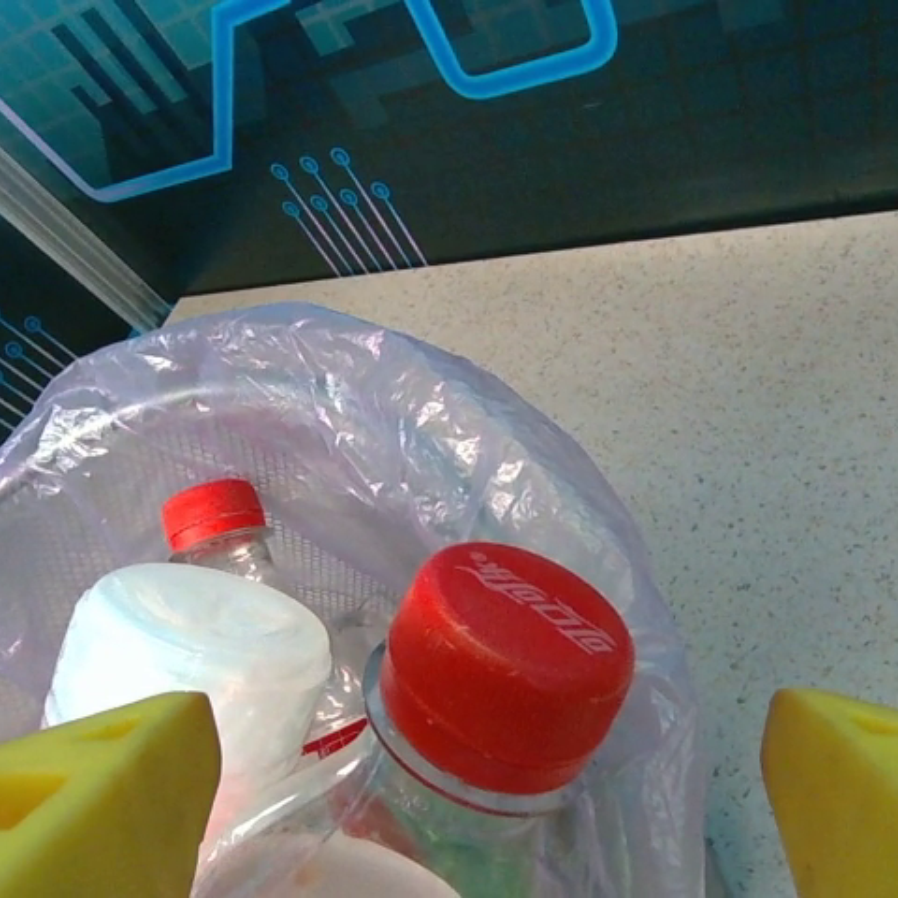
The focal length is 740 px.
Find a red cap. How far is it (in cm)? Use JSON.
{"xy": [506, 674], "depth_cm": 8.1}
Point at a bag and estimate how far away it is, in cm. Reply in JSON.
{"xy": [386, 449], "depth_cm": 15.3}
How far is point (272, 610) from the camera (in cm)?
16.1
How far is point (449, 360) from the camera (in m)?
0.15
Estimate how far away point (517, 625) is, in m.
0.09
